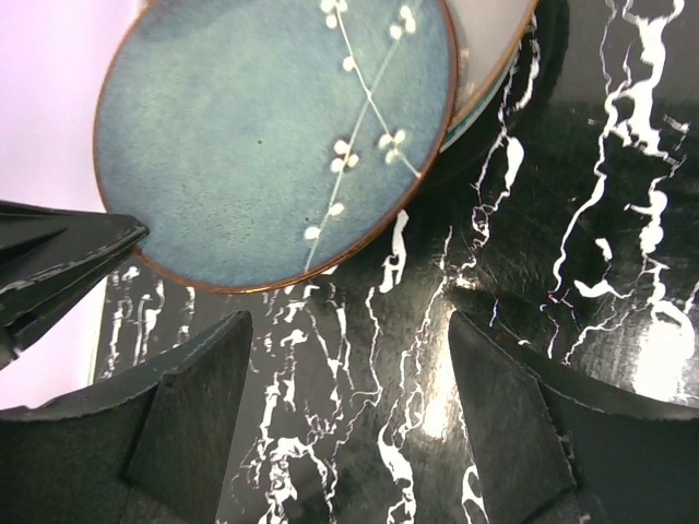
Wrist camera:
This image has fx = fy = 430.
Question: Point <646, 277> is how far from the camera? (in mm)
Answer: 200 millimeters

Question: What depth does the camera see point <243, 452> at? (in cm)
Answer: 32.2 centimeters

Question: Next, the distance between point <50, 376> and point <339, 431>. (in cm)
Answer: 36.9 centimeters

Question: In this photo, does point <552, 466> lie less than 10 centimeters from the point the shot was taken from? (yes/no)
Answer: yes

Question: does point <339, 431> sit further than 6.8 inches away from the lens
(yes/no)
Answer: yes

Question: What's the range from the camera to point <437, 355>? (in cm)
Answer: 24.9 centimeters

